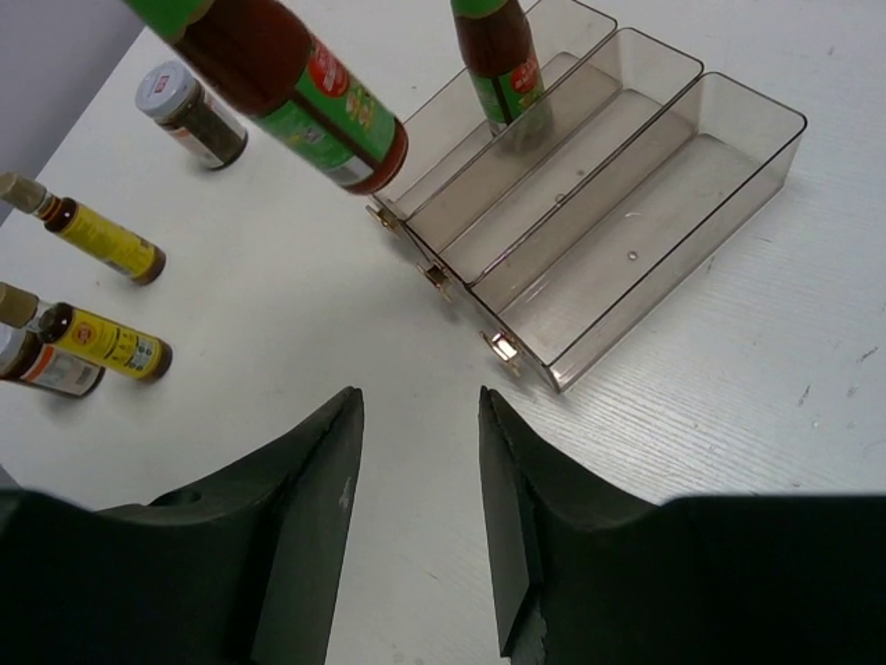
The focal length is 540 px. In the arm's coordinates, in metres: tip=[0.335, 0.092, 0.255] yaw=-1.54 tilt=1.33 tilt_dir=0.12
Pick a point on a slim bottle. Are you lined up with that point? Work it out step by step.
Slim bottle: pixel (254, 51)
Spot straight below the gripper: (555, 510)
Gap right in the image ~ -0.084 m
Gap up in the image ~ 0.171 m
Image right, in the arm's axes = (cos(yaw), sin(yaw)) = (cos(-1.54), sin(-1.54)) = (0.031, -1.000)
Image up, in the arm's axes = (-sin(yaw), cos(yaw)) = (1.000, 0.031)
Move = gap right * image right + gap up * image up = -0.084 * (0.031, -1.000) + 0.171 * (1.000, 0.031) = (0.168, 0.089) m
New position = tip + move = (0.335, 0.092) + (0.168, 0.089) = (0.503, 0.181) m
Distance to move = sqrt(0.168**2 + 0.089**2) = 0.190 m
Lined up (within 0.02 m)? 0.190 >= 0.02, so no
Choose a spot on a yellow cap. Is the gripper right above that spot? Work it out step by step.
Yellow cap: pixel (20, 304)
Spot straight below the gripper: (555, 510)
Gap right in the image ~ -0.367 m
Gap up in the image ~ 0.142 m
Image right, in the arm's axes = (cos(yaw), sin(yaw)) = (cos(-1.54), sin(-1.54)) = (0.031, -1.000)
Image up, in the arm's axes = (-sin(yaw), cos(yaw)) = (1.000, 0.031)
Move = gap right * image right + gap up * image up = -0.367 * (0.031, -1.000) + 0.142 * (1.000, 0.031) = (0.131, 0.371) m
New position = tip + move = (0.335, 0.092) + (0.131, 0.371) = (0.466, 0.463) m
Distance to move = sqrt(0.131**2 + 0.371**2) = 0.393 m
Lined up (within 0.02 m)? 0.393 >= 0.02, so no
